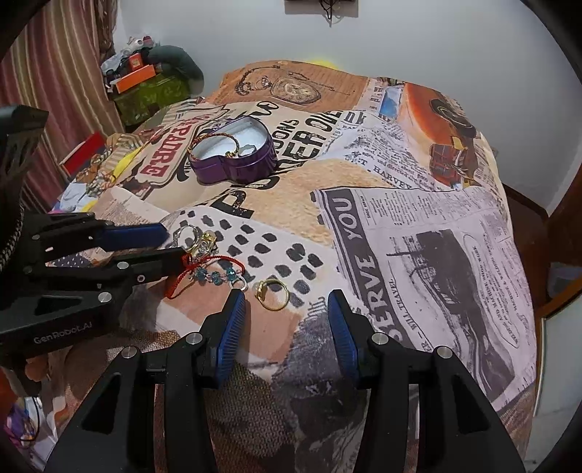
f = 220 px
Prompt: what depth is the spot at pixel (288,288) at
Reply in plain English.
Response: The estimated depth of the spot at pixel (288,288) from the camera is 5.3 inches.

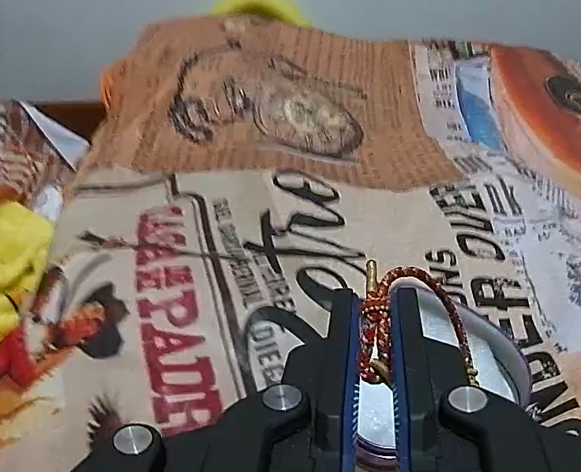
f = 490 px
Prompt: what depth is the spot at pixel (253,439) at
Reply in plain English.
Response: The estimated depth of the spot at pixel (253,439) from the camera is 3.0 inches.

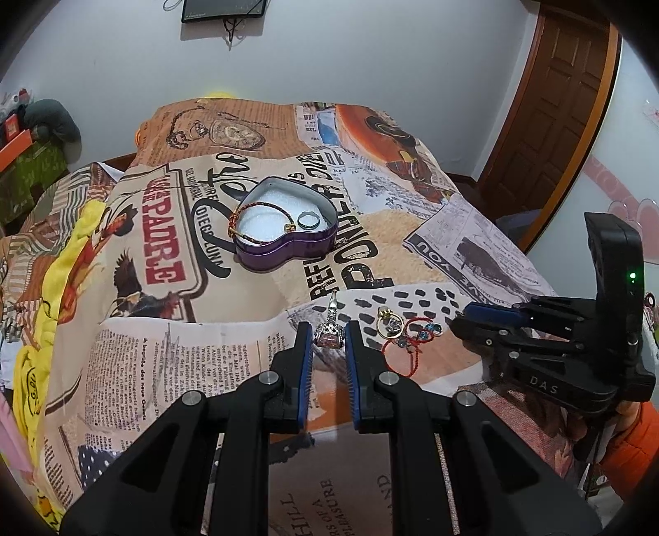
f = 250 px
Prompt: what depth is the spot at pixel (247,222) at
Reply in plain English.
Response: The estimated depth of the spot at pixel (247,222) from the camera is 8.9 inches.

